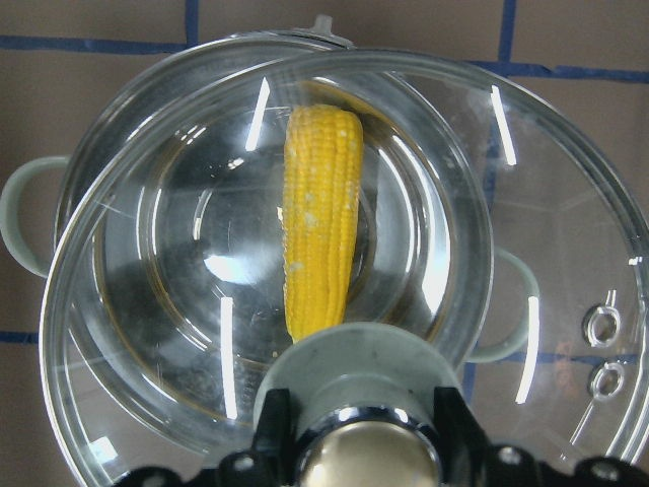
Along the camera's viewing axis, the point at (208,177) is 278 mm out.
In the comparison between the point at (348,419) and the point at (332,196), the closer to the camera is the point at (348,419).
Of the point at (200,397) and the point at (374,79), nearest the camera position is the point at (374,79).
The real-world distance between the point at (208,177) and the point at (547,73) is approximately 276 mm.
